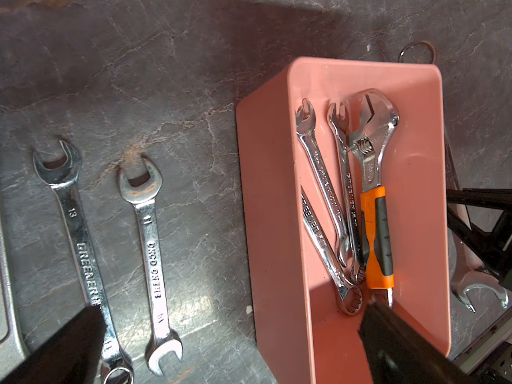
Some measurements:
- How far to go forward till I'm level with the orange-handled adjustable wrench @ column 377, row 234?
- 146 millimeters.
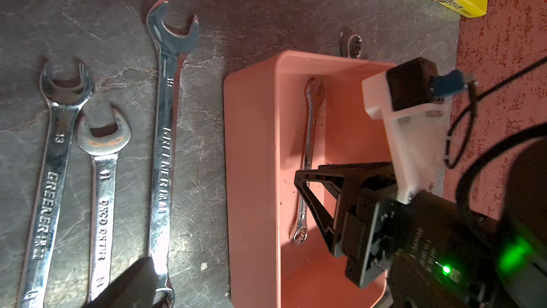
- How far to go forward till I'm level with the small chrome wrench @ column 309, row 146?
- 184 millimeters.
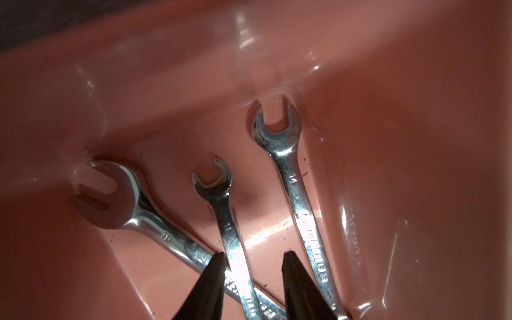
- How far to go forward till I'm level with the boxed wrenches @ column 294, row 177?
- 33 millimeters.
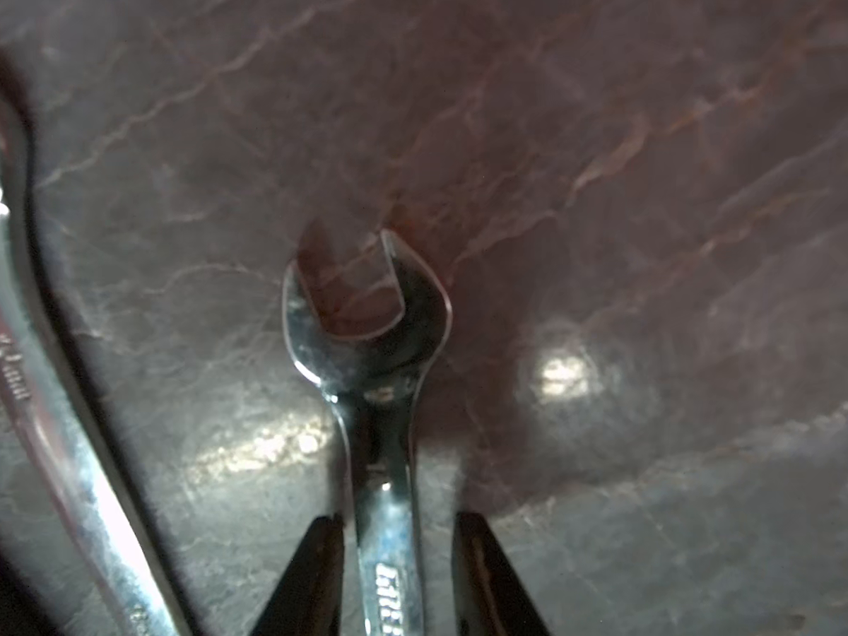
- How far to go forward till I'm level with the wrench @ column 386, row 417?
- 8 millimeters.
